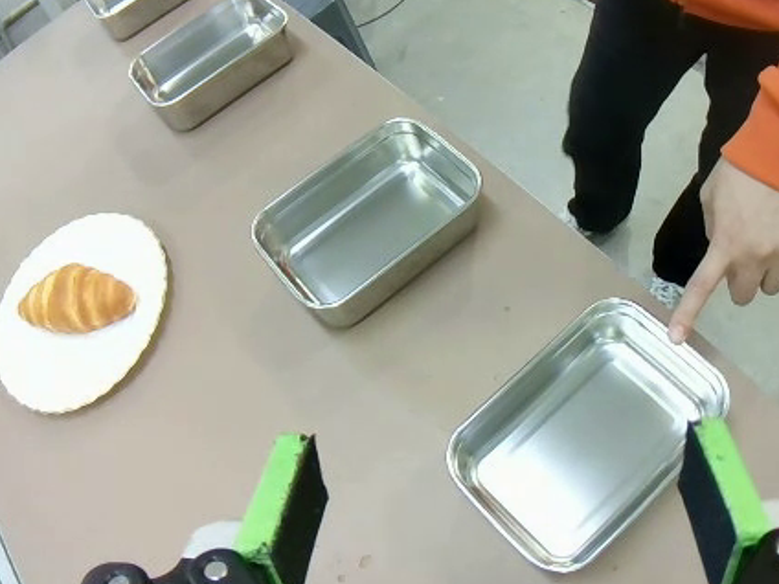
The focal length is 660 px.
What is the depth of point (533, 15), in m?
2.066
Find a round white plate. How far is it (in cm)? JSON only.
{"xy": [56, 371], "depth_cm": 54.9}
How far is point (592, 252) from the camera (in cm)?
56.3
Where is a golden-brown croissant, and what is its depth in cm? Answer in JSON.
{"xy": [76, 298], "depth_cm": 55.2}
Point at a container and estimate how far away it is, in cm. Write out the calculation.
Position in the image: (574, 445)
Opposite edges: (494, 525), (673, 346)
Size in pixels = sqrt((673 - 494)^2 + (525 - 346)^2) = 253 px
Physical size: about 18.3 cm
Depth = focal length * physical size / size in pixels = 660 * 18.3 / 253 = 47.7 cm
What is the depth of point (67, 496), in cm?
49.1
